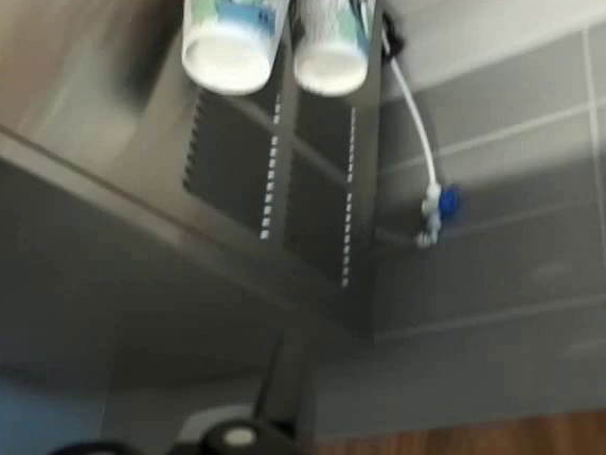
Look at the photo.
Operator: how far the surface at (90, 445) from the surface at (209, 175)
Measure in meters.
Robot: 0.495 m
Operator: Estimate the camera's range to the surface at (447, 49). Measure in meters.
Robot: 0.857 m
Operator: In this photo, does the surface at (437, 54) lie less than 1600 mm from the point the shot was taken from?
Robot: yes
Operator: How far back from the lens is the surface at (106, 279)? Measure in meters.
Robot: 0.639 m
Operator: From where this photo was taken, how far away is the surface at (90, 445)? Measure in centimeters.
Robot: 10.9 cm
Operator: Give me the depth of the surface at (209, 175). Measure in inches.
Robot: 23.5 in
